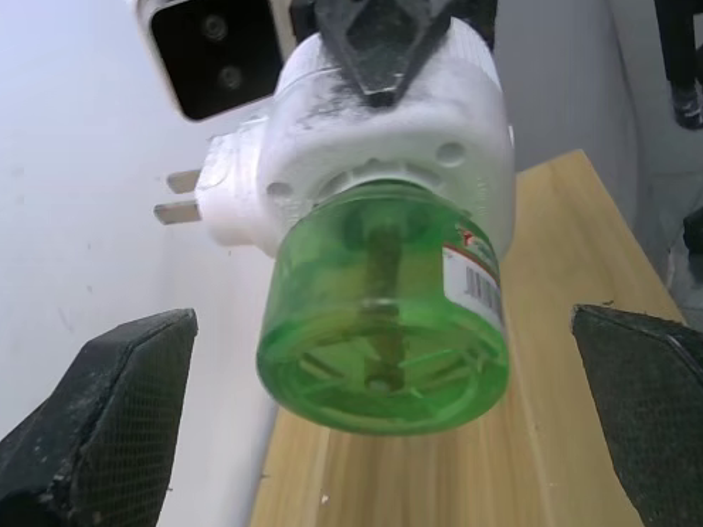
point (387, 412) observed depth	9.8 centimeters
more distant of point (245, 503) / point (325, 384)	Point (245, 503)
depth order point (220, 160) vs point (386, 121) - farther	Point (220, 160)
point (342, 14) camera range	11.0 centimeters
